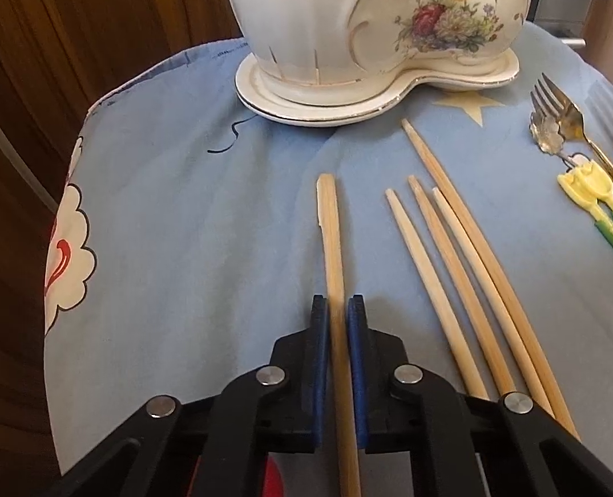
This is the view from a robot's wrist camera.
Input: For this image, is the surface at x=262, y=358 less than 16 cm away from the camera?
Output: yes
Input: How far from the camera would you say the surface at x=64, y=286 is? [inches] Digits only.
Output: 5.6
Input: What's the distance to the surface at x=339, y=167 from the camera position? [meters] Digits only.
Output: 0.165
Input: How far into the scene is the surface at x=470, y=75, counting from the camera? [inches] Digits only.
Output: 6.7
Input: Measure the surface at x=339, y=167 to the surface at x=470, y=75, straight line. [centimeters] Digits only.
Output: 10.0
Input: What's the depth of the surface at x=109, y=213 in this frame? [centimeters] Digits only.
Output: 15.7
